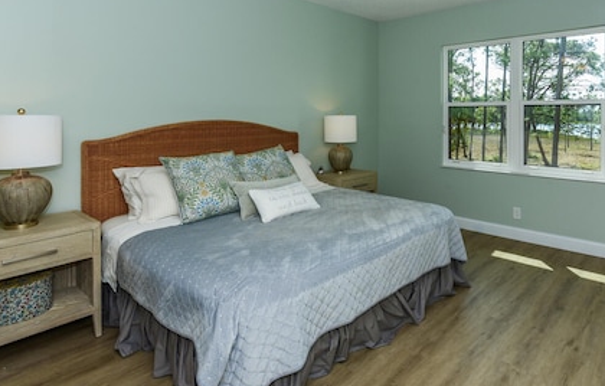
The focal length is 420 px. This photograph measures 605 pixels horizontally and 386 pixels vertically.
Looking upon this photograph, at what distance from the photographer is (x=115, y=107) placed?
123 inches

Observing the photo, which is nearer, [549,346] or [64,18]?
[549,346]

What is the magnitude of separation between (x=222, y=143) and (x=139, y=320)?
1.59 metres

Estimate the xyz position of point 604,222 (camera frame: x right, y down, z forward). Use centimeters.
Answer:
(271, 27, 344)

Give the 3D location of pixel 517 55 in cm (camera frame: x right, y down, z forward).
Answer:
(216, -138, 385)

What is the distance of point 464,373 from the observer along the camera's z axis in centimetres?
208

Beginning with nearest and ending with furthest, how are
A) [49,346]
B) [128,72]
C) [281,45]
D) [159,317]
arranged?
[159,317]
[49,346]
[128,72]
[281,45]

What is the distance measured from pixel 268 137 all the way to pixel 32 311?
214 cm

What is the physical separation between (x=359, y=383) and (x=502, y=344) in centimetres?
88

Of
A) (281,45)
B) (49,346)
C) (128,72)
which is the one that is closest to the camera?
(49,346)

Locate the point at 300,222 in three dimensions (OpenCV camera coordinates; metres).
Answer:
(0.00, 0.18, 2.68)

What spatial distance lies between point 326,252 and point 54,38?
219cm

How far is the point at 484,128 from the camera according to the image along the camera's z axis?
14.0 feet

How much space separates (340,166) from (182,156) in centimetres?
165

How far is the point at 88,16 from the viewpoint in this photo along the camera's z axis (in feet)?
9.59

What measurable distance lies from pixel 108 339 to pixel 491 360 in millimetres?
2173

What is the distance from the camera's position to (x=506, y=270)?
3341mm

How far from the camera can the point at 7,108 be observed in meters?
2.71

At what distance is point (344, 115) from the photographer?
4393mm

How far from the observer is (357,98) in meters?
4.87

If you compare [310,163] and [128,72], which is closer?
[128,72]

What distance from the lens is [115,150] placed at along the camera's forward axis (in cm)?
311

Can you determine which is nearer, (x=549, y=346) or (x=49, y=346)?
(x=549, y=346)
